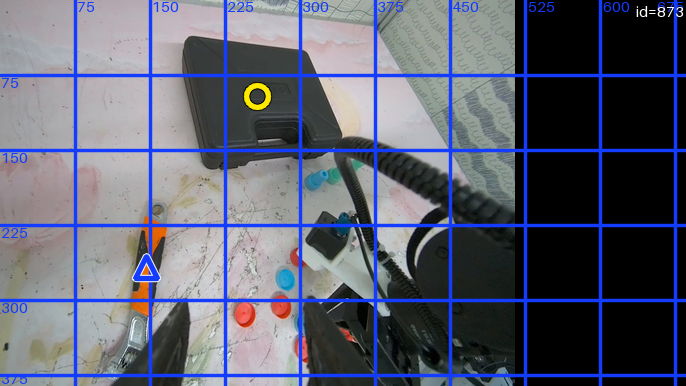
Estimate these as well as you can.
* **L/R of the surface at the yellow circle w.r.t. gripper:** Right.
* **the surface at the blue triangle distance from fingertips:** 19.1 cm.
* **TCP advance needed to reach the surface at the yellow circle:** 28.2 cm.
